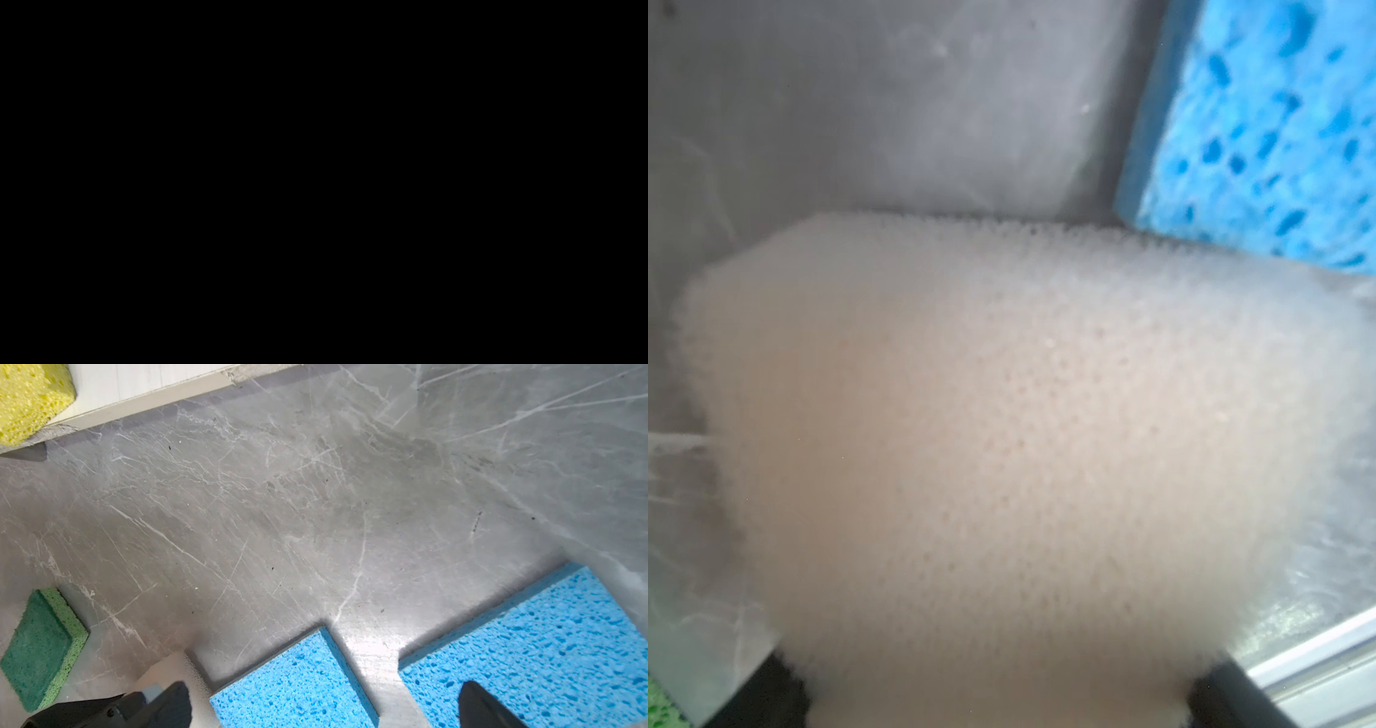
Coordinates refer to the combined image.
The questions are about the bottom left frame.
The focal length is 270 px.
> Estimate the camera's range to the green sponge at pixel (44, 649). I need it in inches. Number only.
11.3
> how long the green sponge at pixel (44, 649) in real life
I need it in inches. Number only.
4.8
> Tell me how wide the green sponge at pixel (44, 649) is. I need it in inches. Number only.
3.1
